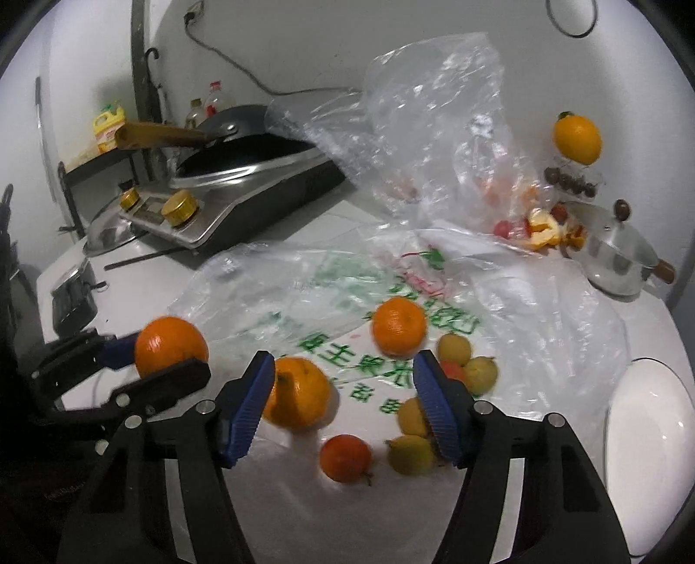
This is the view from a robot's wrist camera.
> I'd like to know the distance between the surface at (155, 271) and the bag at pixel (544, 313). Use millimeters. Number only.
432
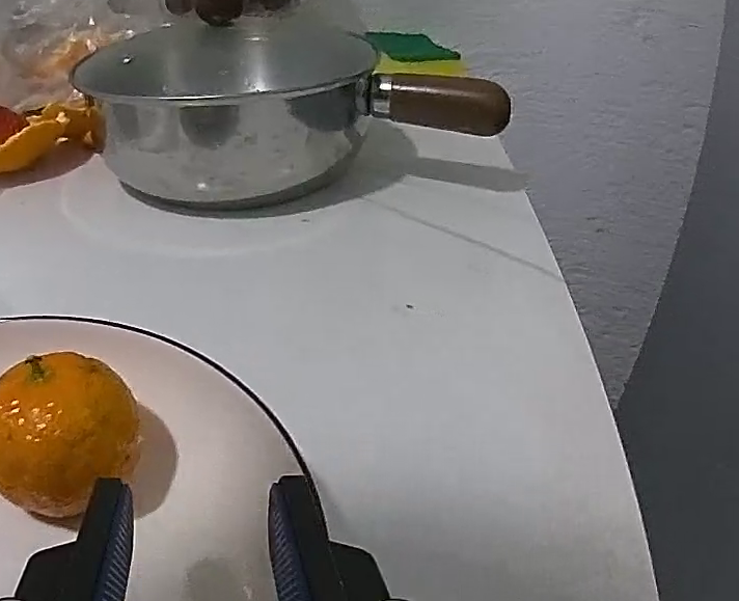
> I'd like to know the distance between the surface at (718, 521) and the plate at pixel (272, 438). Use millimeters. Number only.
361
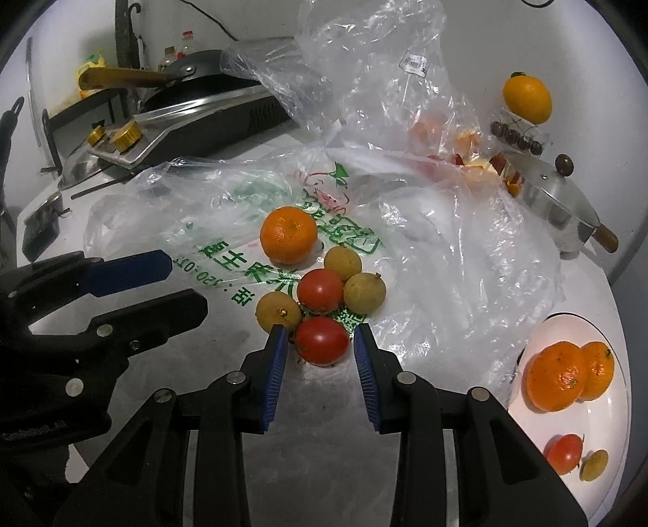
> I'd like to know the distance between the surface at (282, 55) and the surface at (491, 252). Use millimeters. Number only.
455
